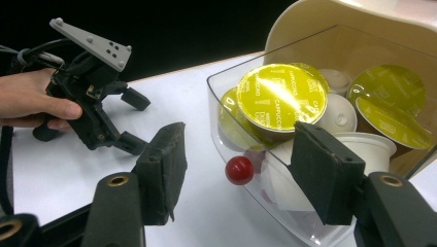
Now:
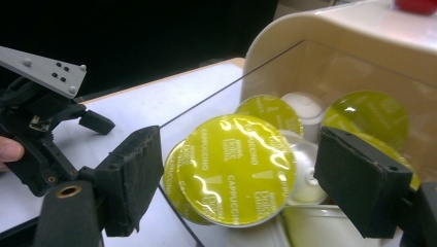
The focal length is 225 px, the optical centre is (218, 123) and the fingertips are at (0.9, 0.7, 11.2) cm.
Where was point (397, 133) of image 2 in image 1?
[415, 102]
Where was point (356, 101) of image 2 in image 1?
[379, 74]
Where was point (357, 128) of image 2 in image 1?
[379, 96]
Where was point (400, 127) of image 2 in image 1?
[418, 97]
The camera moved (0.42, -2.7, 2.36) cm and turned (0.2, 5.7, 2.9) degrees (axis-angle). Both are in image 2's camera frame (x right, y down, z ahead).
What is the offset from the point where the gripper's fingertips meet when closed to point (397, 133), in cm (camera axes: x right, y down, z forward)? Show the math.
In image 1: (415, 102)
Lens distortion: small
Corrected for the turn = (415, 102) rotated by (-0.2, -5.7, -2.9) degrees = (377, 96)
Shift in y = 96 - 133 = -37 px
Pixels from centre = 96 - 123 = -27 px
Depth = (focal length · move down - pixels from centre · move ahead) / shift = (225 · (-2.7) - (-27) · 2.36) / (-37) = (-607.5 - (-63.72)) / (-37) = -543.78 / (-37) = 14.7 cm
Right of the camera ≈ 11.9 cm
Down from the camera ≈ 0.7 cm
Offset = (right, down, depth) - fingertips = (11.9, 0.7, 14.7) - (0.9, 0.7, 11.2) = (11.0, 0.0, 3.5) cm
Between the fingers? no
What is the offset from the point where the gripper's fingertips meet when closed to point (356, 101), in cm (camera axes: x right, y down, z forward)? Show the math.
In image 1: (379, 74)
Lens distortion: small
Corrected for the turn = (379, 74) rotated by (-0.2, -5.7, -2.9) degrees = (345, 71)
Shift in y = 71 - 101 = -30 px
Pixels from centre = 71 - 123 = -52 px
Depth = (focal length · move down - pixels from centre · move ahead) / shift = (225 · (-2.7) - (-52) · 2.36) / (-30) = (-607.5 - (-122.72)) / (-30) = -484.78 / (-30) = 16.2 cm
Right of the camera = (x - centre x) · depth / focal length = (356 - 218) · 16.2 / 225 = 9.9 cm
Down from the camera = (y - centre y) · depth / focal length = (101 - 123) · 16.2 / 225 = -1.6 cm
Offset = (right, down, depth) - fingertips = (9.9, -1.6, 16.2) - (0.9, 0.7, 11.2) = (9.0, -2.3, 5.0) cm
Between the fingers? no
